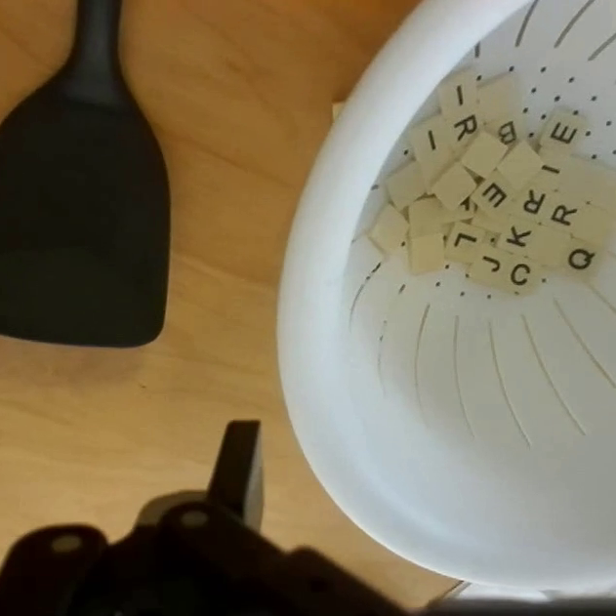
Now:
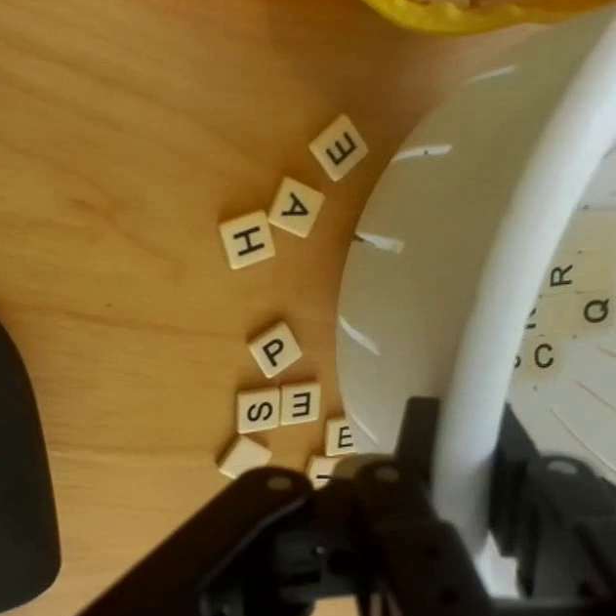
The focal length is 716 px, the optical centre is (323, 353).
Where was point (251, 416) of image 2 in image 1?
hidden
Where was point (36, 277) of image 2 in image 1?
[190, 116]
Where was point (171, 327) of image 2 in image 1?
[280, 179]
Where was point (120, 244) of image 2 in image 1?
[255, 104]
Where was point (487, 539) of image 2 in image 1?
on the gripper
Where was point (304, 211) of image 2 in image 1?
hidden
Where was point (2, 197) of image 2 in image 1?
[178, 49]
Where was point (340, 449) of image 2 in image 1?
hidden
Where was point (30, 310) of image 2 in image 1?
[181, 141]
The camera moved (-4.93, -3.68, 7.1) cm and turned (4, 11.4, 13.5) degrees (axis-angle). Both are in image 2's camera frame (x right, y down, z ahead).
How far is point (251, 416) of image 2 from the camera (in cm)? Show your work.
Match in image 1: hidden, so can't triangulate
Depth by eye ≈ 30.9 cm
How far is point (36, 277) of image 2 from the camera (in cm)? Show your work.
Match in image 1: (190, 116)
Lens distortion: small
Corrected for the turn = (190, 116) rotated by (-4, -11.4, -13.5) degrees = (-9, 212)
Parallax in y = 212 - 277 = -65 px
Pixels from centre = 212 - 353 = -141 px
Depth = (focal length × move down - pixels from centre × move ahead) / parallax = (716 × (-3.68) - (-141) × 7.1) / (-65) = (-2634.88 - (-1001.1)) / (-65) = -1633.78 / (-65) = 25.1 cm
